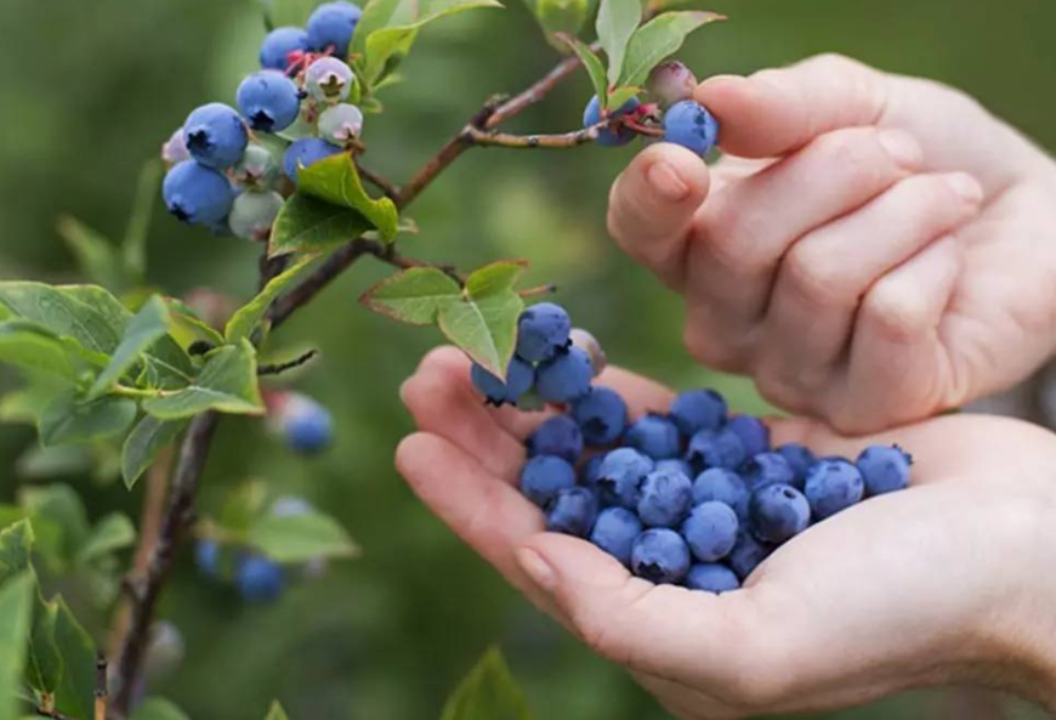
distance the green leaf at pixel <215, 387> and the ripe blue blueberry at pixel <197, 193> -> 6.6 cm
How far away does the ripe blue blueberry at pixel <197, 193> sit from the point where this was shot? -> 48.2 cm
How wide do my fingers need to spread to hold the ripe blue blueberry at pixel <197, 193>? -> 1.4 cm
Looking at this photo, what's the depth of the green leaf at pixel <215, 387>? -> 43.5 cm
